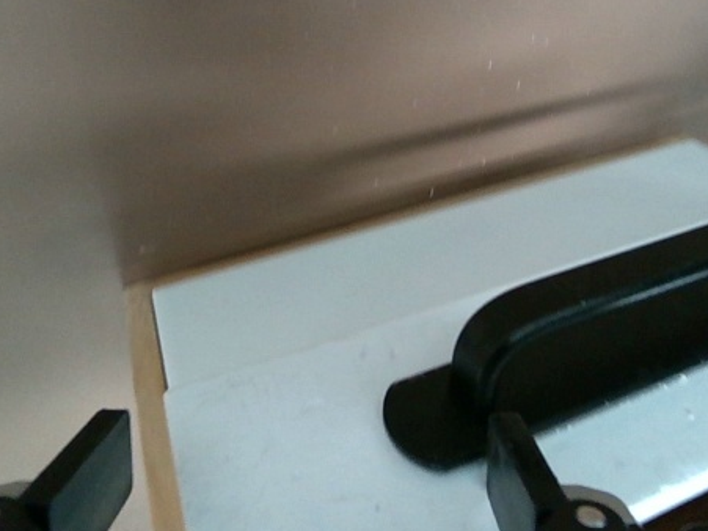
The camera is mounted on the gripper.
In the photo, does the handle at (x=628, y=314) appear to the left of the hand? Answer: No
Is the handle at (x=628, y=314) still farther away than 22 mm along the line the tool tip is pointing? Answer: Yes
